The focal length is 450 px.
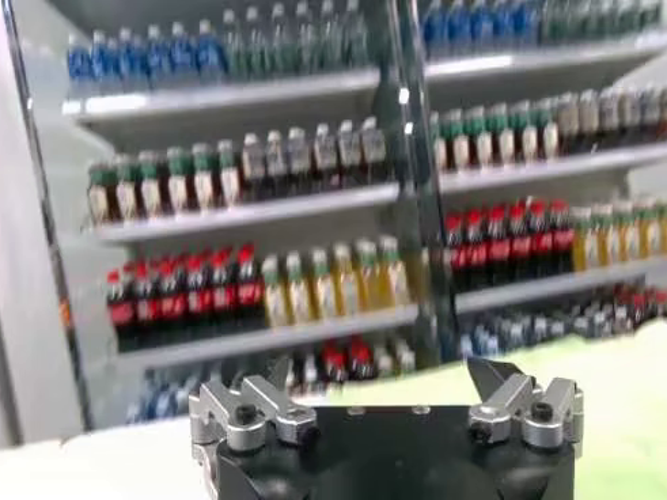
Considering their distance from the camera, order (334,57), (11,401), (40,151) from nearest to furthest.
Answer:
(40,151) < (334,57) < (11,401)

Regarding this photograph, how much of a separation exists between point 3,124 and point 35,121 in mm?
836

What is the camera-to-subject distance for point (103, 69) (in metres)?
1.338

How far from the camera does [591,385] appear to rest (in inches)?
19.06

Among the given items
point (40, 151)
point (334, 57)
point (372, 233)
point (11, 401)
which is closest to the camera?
point (40, 151)

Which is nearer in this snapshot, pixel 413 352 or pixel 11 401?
pixel 413 352

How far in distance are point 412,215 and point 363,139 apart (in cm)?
27.3

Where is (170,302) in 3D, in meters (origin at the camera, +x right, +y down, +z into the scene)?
(-0.451, 0.145, 1.259)

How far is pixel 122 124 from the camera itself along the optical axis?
1401 millimetres

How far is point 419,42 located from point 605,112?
66.7 centimetres

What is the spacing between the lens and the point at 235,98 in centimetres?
129.4

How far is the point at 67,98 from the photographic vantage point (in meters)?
1.311

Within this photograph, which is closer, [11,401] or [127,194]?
[127,194]

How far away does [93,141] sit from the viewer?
54.92 inches

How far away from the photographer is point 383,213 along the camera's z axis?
158.5 cm

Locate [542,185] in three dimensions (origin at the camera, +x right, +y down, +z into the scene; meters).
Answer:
(0.795, -0.244, 1.666)

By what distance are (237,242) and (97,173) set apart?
0.479 metres

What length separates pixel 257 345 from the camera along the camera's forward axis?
124.9 cm

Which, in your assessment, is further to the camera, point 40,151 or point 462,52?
point 462,52

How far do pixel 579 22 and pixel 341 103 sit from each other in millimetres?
788

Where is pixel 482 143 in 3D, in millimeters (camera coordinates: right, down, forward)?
(453, -321, 1339)

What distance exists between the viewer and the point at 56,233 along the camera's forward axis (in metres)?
1.169

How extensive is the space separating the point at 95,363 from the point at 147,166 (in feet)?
1.798
